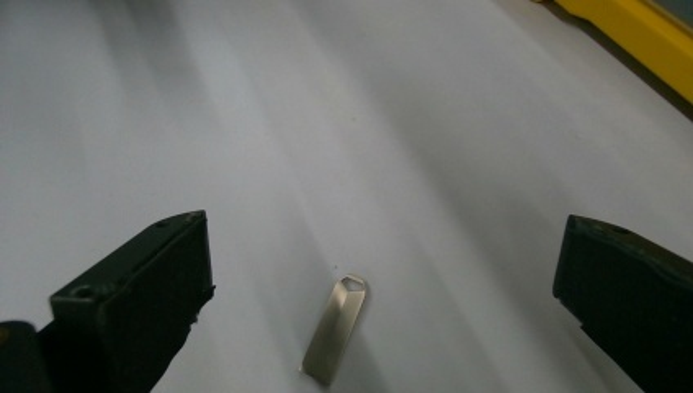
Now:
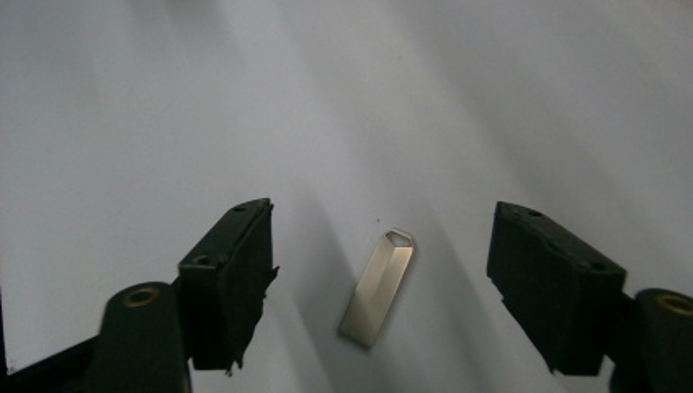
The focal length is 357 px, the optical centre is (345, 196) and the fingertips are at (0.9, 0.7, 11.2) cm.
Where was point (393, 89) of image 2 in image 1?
[348, 147]
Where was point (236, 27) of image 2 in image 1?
[210, 94]
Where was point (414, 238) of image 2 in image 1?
[367, 283]
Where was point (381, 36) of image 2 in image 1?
[338, 100]
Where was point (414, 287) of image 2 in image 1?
[367, 327]
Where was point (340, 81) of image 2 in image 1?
[301, 141]
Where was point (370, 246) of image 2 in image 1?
[328, 290]
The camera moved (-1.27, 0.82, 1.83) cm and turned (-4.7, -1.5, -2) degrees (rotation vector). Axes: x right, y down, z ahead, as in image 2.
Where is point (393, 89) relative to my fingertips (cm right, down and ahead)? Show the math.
Match in image 1: (348, 147)
Lens distortion: small
With the camera's turn undone = (348, 147) rotated by (4.7, 1.5, 2) degrees = (360, 117)
Parallax in x = 360 - 393 = -33 px
Pixels from centre = 360 - 345 = 15 px
Depth = (focal length × move right - pixels from centre × move ahead) / parallax = (357 × (-1.27) - 15 × 1.83) / (-33) = (-453.39 - 27.45) / (-33) = -480.84 / (-33) = 14.6 cm
Right of the camera = (x - centre x) × depth / focal length = (393 - 345) × 14.6 / 357 = 2.0 cm
Down from the camera = (y - centre y) × depth / focal length = (89 - 196) × 14.6 / 357 = -4.4 cm
From the fingertips = (right, down, depth) - fingertips = (2.0, -4.4, 14.6) - (0.9, 0.7, 11.2) = (1.1, -5.1, 3.4) cm
If I closed now, would that point be between the fingertips? no
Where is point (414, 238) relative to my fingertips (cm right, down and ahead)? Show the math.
Match in image 1: (367, 283)
Lens distortion: small
With the camera's turn undone = (367, 283) rotated by (4.7, 1.5, 2) degrees = (373, 254)
Parallax in x = 373 - 414 = -41 px
Pixels from centre = 373 - 345 = 28 px
Depth = (focal length × move right - pixels from centre × move ahead) / parallax = (357 × (-1.27) - 28 × 1.83) / (-41) = (-453.39 - 51.24) / (-41) = -504.63 / (-41) = 12.3 cm
Right of the camera = (x - centre x) × depth / focal length = (414 - 345) × 12.3 / 357 = 2.4 cm
Down from the camera = (y - centre y) × depth / focal length = (238 - 196) × 12.3 / 357 = 1.4 cm
From the fingertips = (right, down, depth) - fingertips = (2.4, 1.4, 12.3) - (0.9, 0.7, 11.2) = (1.5, 0.7, 1.1) cm
If I closed now, would that point be between the fingertips? maybe
